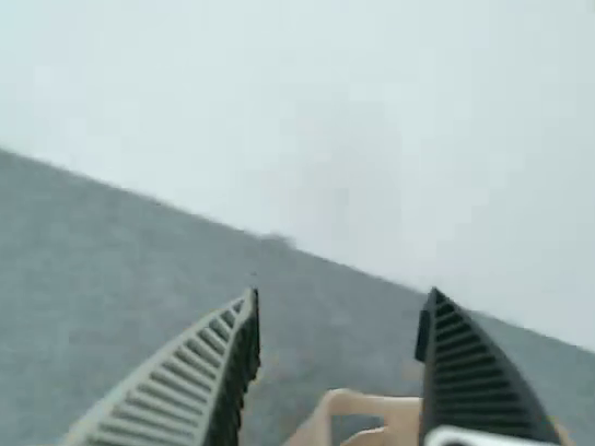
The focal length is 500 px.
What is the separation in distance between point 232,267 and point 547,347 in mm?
367

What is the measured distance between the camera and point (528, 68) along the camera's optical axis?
0.38 m

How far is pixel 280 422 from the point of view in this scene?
388 mm

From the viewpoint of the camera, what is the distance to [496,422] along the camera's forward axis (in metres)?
0.08

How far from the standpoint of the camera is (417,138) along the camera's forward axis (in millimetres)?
439

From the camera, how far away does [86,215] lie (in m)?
0.40

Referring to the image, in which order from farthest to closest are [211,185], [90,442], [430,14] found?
[211,185] > [430,14] > [90,442]

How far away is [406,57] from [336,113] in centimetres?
7.6

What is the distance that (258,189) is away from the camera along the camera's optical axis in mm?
497

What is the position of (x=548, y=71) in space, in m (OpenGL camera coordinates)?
(0.189, 0.114, -0.374)

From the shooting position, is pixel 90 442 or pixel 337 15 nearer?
pixel 90 442

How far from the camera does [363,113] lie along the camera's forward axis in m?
0.43

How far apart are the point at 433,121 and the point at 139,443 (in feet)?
1.29

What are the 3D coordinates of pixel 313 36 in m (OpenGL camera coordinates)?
(0.012, 0.141, -0.377)

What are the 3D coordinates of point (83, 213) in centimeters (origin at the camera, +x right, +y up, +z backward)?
(-17.0, 0.7, -39.8)

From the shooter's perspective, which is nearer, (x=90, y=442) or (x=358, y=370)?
(x=90, y=442)

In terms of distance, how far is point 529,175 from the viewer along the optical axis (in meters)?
0.45

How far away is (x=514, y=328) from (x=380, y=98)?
1.001 ft

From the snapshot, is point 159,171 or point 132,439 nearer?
point 132,439

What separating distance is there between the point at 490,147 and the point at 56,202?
36.5cm

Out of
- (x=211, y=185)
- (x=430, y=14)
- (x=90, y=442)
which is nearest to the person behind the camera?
(x=90, y=442)

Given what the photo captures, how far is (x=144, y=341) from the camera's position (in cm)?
37.3

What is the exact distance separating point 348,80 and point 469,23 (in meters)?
0.10
